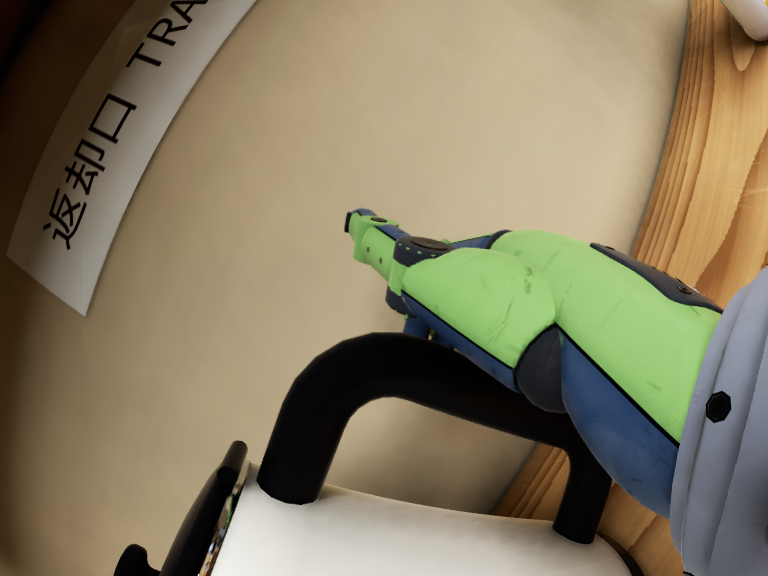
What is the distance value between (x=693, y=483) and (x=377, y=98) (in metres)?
0.250

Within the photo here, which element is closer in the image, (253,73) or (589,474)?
(589,474)

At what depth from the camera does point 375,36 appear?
0.741 feet

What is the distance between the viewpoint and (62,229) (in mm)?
205

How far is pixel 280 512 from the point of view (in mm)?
107

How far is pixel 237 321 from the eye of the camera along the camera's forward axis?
0.756 ft

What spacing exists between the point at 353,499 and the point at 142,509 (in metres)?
0.227

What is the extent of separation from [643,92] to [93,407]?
52.1cm

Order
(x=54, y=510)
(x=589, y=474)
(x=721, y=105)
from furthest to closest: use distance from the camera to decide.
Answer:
(x=54, y=510)
(x=721, y=105)
(x=589, y=474)

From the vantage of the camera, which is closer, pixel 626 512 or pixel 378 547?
pixel 378 547

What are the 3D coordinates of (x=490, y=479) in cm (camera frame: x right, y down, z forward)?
(8.2, 14.8, 26.5)

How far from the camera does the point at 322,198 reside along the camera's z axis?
0.231m

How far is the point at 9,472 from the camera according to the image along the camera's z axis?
0.208 m

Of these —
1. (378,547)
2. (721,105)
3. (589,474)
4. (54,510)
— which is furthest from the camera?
(54,510)

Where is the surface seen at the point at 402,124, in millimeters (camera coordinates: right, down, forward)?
(12, -106, 234)

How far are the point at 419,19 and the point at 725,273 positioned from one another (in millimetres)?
263

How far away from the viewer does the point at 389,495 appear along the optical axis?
0.835 feet

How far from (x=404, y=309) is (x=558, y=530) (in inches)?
5.47

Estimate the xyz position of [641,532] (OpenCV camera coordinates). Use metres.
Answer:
(0.135, 0.128, 0.141)

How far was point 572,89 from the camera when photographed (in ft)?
0.814

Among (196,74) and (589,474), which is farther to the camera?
(196,74)

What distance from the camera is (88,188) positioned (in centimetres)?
20.6

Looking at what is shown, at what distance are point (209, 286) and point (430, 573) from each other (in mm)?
201
